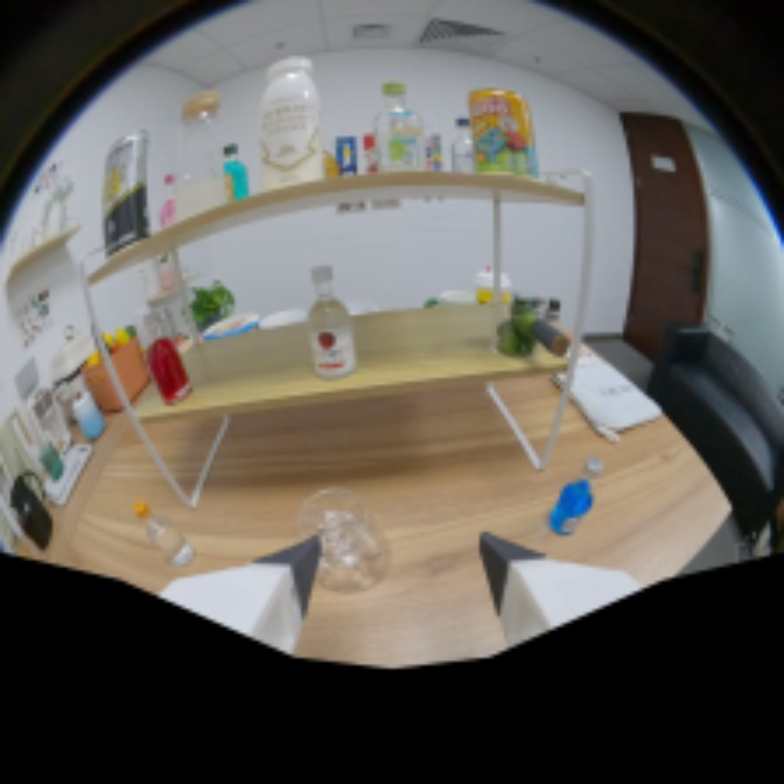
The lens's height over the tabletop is 29.9 centimeters.
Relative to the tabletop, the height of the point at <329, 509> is 5.4 centimeters.
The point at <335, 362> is 17.8 centimeters above the tabletop.
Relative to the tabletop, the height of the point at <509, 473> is 0.0 centimeters.
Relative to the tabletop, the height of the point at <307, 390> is 16.0 centimeters.
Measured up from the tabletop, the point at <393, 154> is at 34.8 centimeters.
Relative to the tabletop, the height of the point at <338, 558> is 6.2 centimeters.
